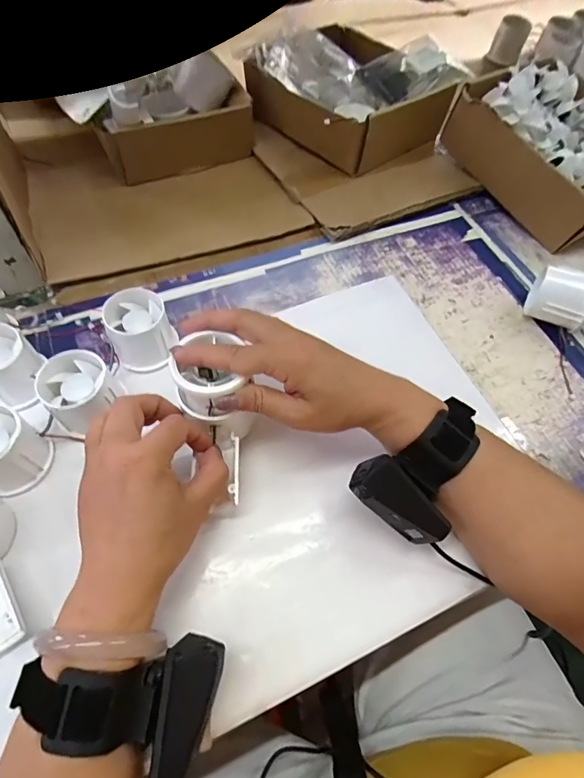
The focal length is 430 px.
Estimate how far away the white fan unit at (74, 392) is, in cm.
34.6
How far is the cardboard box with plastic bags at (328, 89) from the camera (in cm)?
57.0
